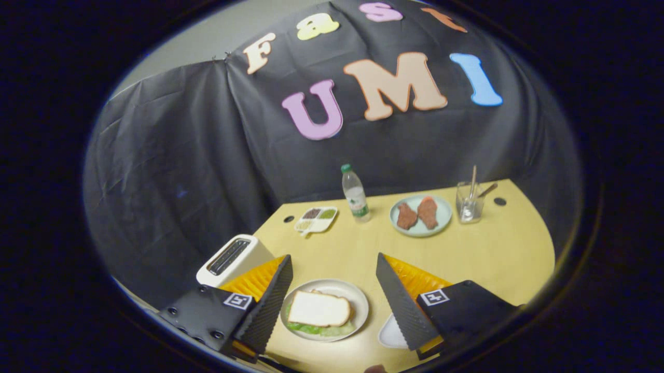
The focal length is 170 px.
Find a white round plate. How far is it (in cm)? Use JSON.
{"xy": [358, 306], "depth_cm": 27.7}
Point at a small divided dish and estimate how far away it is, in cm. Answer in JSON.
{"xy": [316, 218], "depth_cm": 66.5}
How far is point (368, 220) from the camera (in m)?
0.583
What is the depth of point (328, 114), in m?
0.648
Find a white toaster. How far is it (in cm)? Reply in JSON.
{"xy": [234, 259], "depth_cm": 32.3}
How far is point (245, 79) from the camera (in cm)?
64.8
